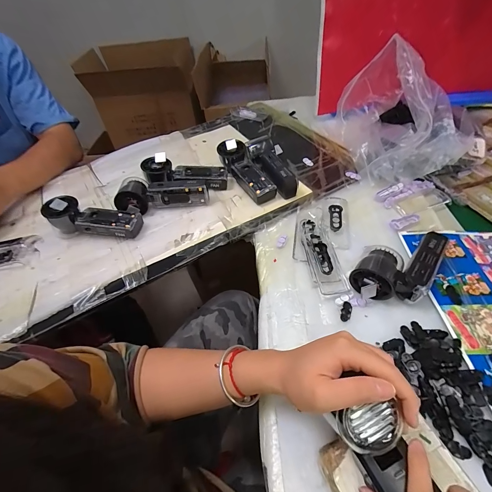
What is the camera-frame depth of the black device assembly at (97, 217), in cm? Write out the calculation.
Opposite edges: (40, 213), (143, 220)
Actual size parallel to the image plane ≈ 18.4 cm
Size in the image = √((143 − 40)² + (220 − 213)²) = 103 px
Focal length ≈ 280 px
Distance = focal length × actual size / size in the image = 280 × 18.4 / 103 = 50.0 cm
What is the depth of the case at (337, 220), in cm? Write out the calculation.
Opposite edges: (335, 197), (338, 248)
Actual size parallel to the image plane ≈ 8.7 cm
Size in the image = √((338 − 335)² + (248 − 197)²) = 51 px
Distance = focal length × actual size / size in the image = 280 × 8.7 / 51 = 47.8 cm
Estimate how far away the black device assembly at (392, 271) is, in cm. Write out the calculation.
Opposite edges: (348, 279), (445, 251)
Actual size parallel to the image plane ≈ 14.0 cm
Size in the image = √((445 − 348)² + (279 − 251)²) = 101 px
Distance = focal length × actual size / size in the image = 280 × 14.0 / 101 = 38.8 cm
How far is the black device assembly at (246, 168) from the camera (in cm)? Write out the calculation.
Opposite edges: (224, 141), (268, 201)
Actual size parallel to the image plane ≈ 14.7 cm
Size in the image = √((268 − 224)² + (201 − 141)²) = 74 px
Distance = focal length × actual size / size in the image = 280 × 14.7 / 74 = 55.6 cm
